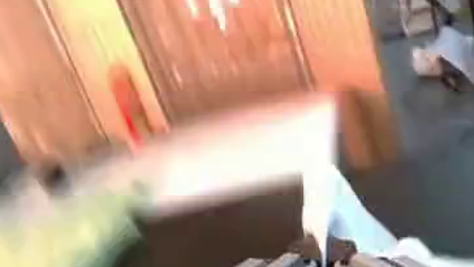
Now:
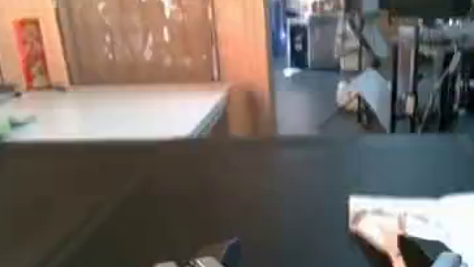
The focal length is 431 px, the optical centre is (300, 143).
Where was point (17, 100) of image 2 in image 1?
[131, 159]
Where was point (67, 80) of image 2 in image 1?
[163, 119]
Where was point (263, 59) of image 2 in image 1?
[369, 54]
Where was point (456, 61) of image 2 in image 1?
out of view
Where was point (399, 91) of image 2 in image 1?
out of view
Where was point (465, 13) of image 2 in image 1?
out of view
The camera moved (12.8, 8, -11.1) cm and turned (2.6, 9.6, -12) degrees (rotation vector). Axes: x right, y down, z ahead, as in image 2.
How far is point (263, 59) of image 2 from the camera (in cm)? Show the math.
In image 1: (369, 54)
Lens distortion: small
With the camera's turn undone = (369, 54) rotated by (-2.6, -9.6, 12) degrees = (311, 84)
Disparity in x = 311 - 263 = 48 px
Pixels from centre = 311 - 300 = 11 px
Depth = (focal length · move right - pixels from centre · move ahead) / disparity = (431 · 12.8 - 11 · (-11.1)) / 48 = (5516.8 - (-122.1)) / 48 = 5638.9 / 48 = 117.5 cm
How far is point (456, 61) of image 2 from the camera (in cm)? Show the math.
In image 1: out of view, so can't triangulate
Estimated depth ≈ 229.9 cm
